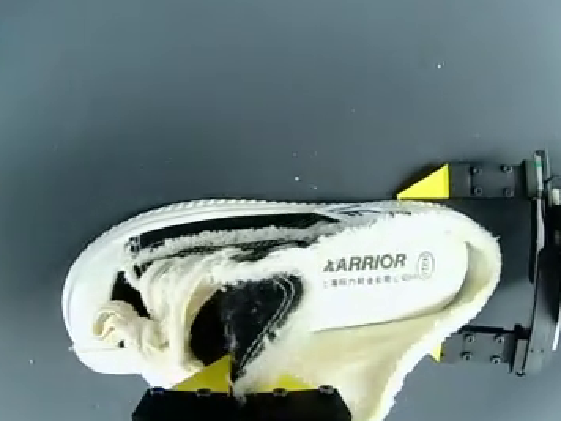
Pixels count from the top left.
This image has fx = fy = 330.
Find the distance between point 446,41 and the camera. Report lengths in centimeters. 20.5 centimeters
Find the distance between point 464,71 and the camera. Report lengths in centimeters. 20.7 centimeters
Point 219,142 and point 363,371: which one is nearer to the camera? Point 363,371
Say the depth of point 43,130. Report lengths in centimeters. 19.3 centimeters
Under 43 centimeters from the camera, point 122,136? Yes
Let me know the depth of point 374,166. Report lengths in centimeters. 20.7 centimeters
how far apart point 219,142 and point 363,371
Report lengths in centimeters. 15.5 centimeters
